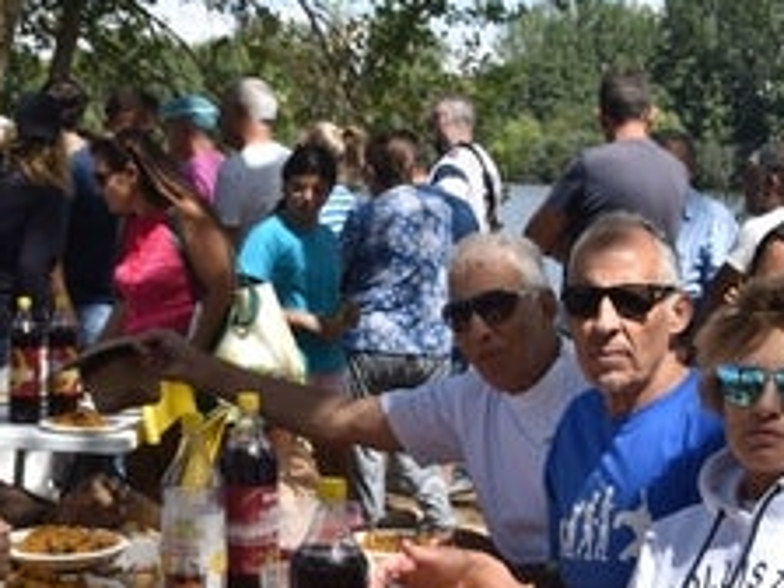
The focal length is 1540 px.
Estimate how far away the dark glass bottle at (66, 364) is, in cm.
559.0
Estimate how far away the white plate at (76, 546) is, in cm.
350.2
